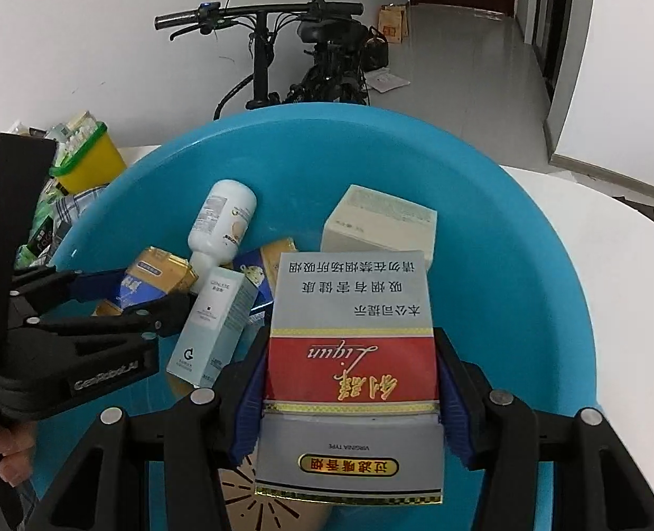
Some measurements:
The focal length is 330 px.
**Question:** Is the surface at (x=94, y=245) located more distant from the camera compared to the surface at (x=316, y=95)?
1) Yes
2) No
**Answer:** 2

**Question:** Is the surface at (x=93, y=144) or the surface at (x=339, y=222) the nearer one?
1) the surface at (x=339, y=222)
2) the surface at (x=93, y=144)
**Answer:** 1

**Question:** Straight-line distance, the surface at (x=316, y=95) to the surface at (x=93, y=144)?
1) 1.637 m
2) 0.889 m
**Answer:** 2

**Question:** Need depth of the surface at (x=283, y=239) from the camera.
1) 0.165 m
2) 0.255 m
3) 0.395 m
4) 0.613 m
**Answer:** 2

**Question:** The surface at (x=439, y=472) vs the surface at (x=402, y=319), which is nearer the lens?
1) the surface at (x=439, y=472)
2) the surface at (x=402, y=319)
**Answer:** 1

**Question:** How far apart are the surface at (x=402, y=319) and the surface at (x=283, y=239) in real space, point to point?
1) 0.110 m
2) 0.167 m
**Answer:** 2

